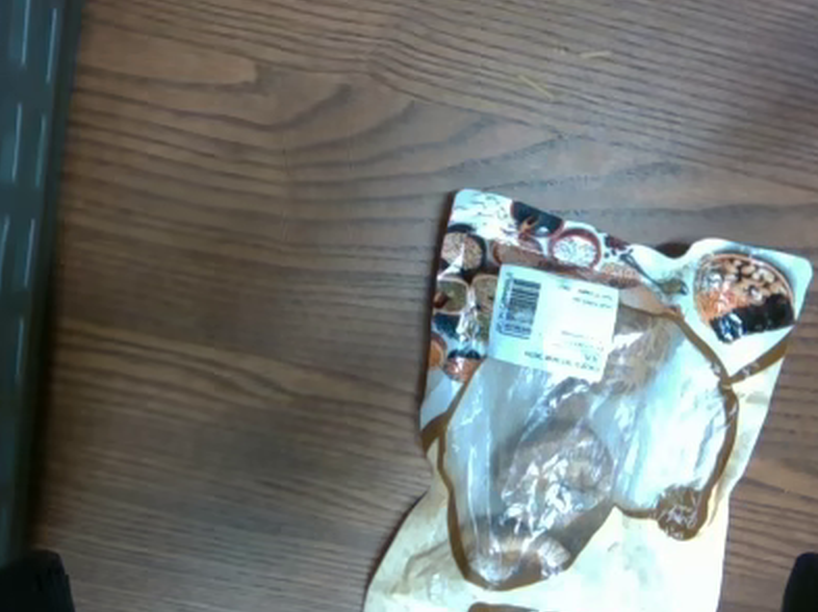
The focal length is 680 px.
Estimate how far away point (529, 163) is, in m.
0.293
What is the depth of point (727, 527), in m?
0.318
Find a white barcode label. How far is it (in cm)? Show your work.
Position in the image: (550, 321)
Edge pixels: (493, 311), (611, 337)
Size in pixels = sqrt((611 - 493)**2 + (337 - 311)**2) = 121 px
Real size ~ 4.9 cm
Depth = focal length * real size / size in pixels = 680 * 4.9 / 121 = 27.5 cm
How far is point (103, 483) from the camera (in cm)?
30.5
